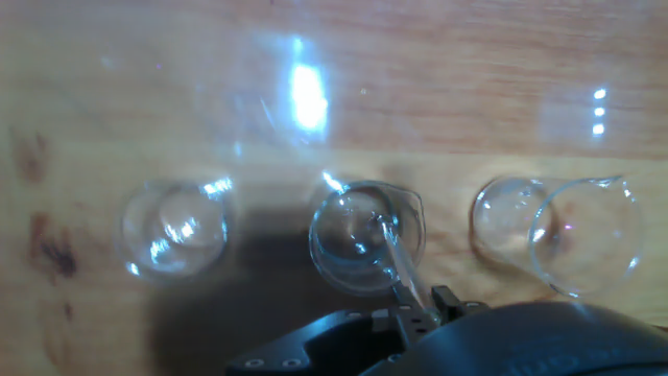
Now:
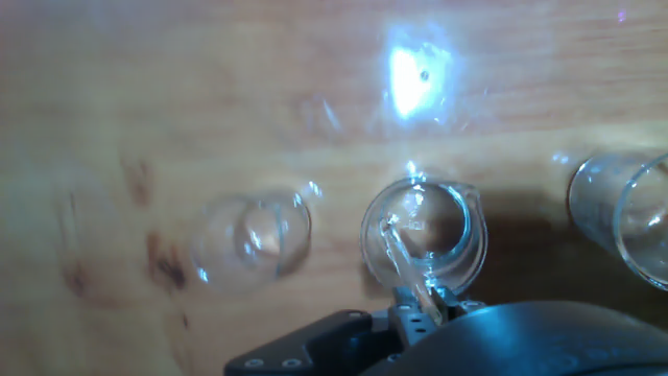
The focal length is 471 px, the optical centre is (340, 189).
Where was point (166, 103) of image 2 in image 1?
[79, 72]
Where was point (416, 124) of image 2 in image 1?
[348, 134]
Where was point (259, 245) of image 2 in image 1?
[174, 236]
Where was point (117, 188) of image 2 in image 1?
[2, 159]
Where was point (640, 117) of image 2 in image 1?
[531, 153]
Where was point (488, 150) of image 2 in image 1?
[409, 166]
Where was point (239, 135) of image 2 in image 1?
[163, 118]
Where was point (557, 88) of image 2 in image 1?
[471, 119]
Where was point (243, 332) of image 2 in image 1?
[140, 331]
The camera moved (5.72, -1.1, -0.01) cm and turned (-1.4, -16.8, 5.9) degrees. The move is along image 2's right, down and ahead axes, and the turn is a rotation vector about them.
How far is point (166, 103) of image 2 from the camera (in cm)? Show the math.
In image 1: (79, 72)
Lens distortion: small
Corrected for the turn = (79, 72) rotated by (1.4, 16.8, -5.9) degrees = (228, 91)
Disparity in x = 228 - 166 = 62 px
Pixels from centre = 228 - 340 = -112 px
Depth = (focal length × move right - pixels from centre × move ahead) / disparity = (471 × 5.72 - (-112) × (-0.01)) / 62 = (2694.12 - 1.12) / 62 = 2693 / 62 = 43.4 cm
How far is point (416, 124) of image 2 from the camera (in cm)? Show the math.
In image 1: (348, 134)
Lens distortion: small
Corrected for the turn = (348, 134) rotated by (1.4, 16.8, -5.9) degrees = (484, 111)
Disparity in x = 484 - 416 = 68 px
Pixels from centre = 484 - 340 = 144 px
Depth = (focal length × move right - pixels from centre × move ahead) / disparity = (471 × 5.72 - 144 × (-0.01)) / 68 = (2694.12 - (-1.44)) / 68 = 2695.56 / 68 = 39.6 cm
